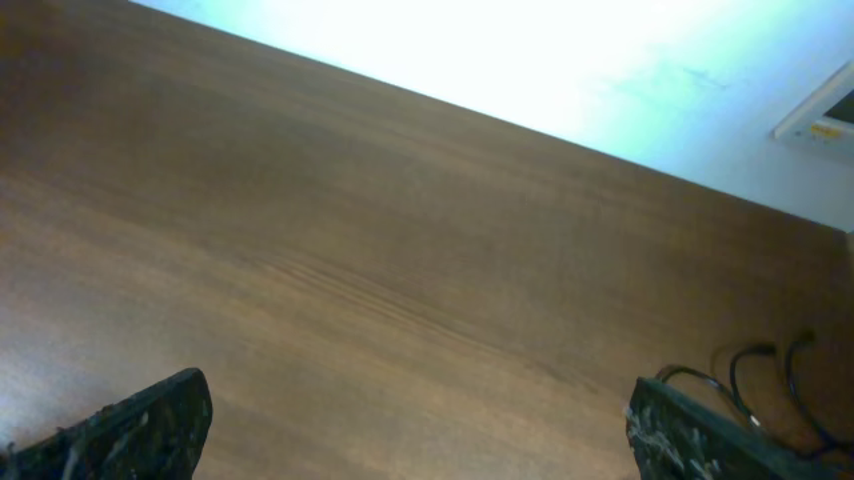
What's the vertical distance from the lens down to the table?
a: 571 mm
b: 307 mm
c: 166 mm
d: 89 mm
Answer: a
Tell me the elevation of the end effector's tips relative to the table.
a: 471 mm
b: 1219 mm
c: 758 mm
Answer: a
